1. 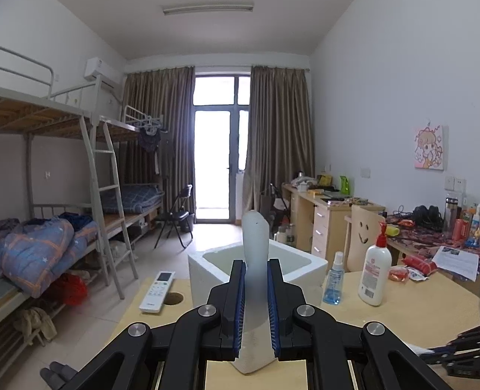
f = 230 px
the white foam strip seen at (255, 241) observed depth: 12.2 centimetres
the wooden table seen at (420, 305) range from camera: 38.4 centimetres
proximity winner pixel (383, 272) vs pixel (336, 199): pixel (383, 272)
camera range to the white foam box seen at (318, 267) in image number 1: 33.0 centimetres
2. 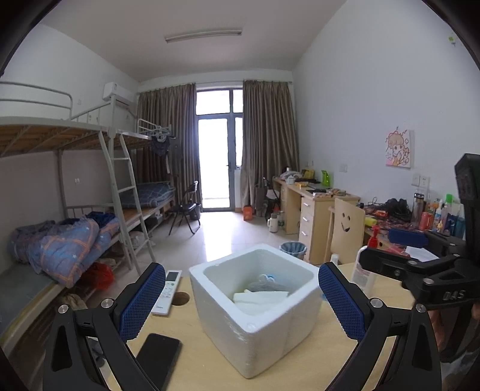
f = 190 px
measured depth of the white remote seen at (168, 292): 42.2 centimetres
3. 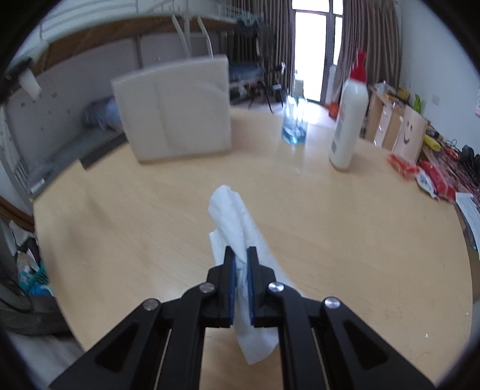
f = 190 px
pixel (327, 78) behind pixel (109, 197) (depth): 228.7 centimetres
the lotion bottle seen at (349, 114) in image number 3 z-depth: 19.5 centimetres
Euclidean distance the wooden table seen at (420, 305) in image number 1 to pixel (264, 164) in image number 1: 332.5 centimetres
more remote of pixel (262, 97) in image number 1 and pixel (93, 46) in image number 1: pixel (262, 97) in image number 1
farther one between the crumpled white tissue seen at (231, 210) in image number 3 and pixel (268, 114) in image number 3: pixel (268, 114) in image number 3
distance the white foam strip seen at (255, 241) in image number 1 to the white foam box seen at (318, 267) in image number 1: 25.3 centimetres
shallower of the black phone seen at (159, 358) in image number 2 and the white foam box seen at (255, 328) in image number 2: the white foam box
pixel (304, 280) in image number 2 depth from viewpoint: 29.4 centimetres
